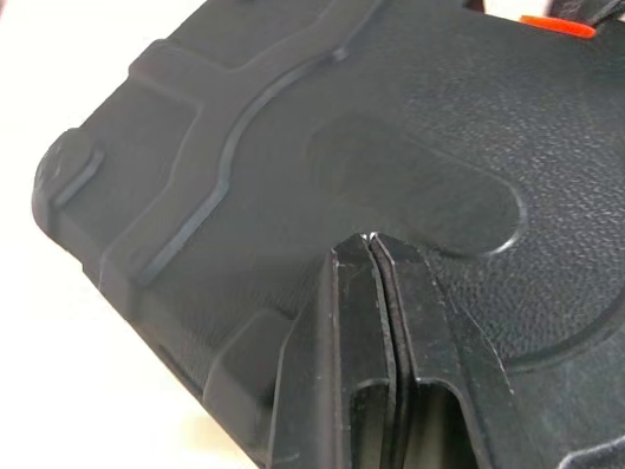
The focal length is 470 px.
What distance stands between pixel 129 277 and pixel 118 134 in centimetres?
6.1

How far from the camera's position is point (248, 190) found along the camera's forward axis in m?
0.135

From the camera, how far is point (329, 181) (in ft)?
0.419

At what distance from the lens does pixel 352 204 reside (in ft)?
0.400

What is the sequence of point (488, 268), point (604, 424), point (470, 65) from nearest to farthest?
point (604, 424)
point (488, 268)
point (470, 65)

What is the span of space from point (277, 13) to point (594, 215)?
0.128 meters

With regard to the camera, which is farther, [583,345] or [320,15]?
[320,15]

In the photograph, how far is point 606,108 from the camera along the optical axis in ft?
0.369

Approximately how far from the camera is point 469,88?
128mm

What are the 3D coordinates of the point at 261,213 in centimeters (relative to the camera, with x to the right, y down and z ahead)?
(-1.4, -0.6, 13.0)

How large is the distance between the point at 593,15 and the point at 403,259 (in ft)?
0.359

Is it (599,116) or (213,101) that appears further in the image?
(213,101)

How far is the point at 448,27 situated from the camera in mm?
140

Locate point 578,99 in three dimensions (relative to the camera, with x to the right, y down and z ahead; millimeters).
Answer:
(68, -35, 116)

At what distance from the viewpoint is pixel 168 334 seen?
12.7cm

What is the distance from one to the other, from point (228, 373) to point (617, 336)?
0.273 feet

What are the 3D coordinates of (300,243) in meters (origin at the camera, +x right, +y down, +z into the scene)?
(-0.003, 0.002, 0.122)

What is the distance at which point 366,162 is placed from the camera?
12.7 centimetres

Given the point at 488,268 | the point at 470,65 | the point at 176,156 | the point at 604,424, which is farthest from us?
the point at 176,156

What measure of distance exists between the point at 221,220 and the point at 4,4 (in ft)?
1.032

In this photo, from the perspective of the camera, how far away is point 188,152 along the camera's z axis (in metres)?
0.150

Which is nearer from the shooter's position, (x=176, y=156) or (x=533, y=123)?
(x=533, y=123)
